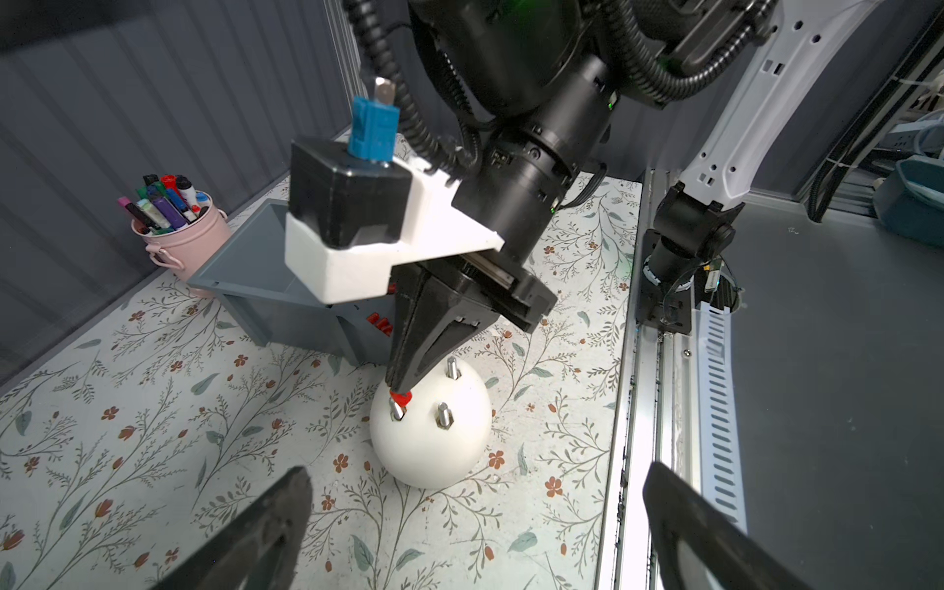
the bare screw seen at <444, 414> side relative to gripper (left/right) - Left
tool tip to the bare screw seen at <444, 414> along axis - 5.4 in
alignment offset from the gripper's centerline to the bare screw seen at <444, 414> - 0.9 in left, 4.5 in down
